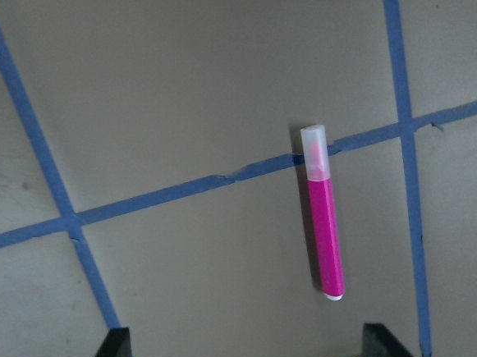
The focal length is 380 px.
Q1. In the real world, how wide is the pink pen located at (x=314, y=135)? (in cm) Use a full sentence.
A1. To grasp the pink pen located at (x=314, y=135), the gripper must open about 1.5 cm.

